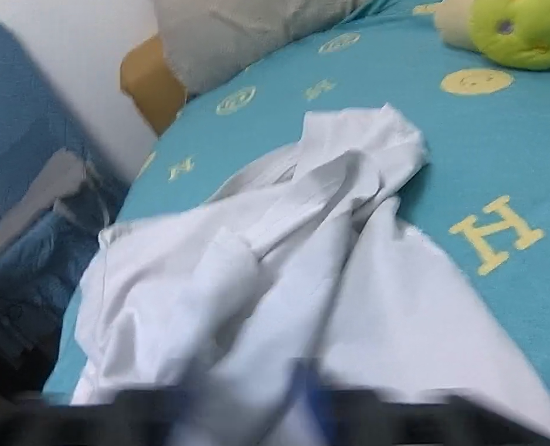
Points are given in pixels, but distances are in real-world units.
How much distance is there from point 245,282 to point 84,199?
77.8 cm

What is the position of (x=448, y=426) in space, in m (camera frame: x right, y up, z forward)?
(0.036, -0.040, 0.075)

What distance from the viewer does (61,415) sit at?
72mm

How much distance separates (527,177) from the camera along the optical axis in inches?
9.35

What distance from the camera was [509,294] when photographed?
0.18 m

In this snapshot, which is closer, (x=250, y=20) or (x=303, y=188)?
(x=303, y=188)

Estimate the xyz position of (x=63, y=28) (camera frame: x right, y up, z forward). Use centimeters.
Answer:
(-53.9, 52.7, 96.5)

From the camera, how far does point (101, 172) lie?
3.343 ft

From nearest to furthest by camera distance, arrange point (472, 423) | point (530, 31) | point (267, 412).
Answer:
point (472, 423) < point (267, 412) < point (530, 31)

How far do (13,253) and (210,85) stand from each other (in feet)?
1.75

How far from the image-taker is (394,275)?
0.19 m

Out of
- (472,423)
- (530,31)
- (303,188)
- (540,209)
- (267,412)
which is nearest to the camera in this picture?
(472,423)

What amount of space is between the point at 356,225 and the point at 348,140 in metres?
0.10

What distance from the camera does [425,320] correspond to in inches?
6.64

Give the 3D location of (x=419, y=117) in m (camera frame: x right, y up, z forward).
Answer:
(0.128, 0.094, 0.364)

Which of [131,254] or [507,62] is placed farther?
[507,62]

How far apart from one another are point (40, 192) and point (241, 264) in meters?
0.92

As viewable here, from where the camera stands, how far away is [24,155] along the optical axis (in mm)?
1061

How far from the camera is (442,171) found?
286 millimetres

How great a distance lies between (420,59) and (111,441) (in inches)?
20.49

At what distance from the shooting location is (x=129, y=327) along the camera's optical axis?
8.15 inches

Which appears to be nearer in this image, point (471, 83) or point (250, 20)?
point (471, 83)
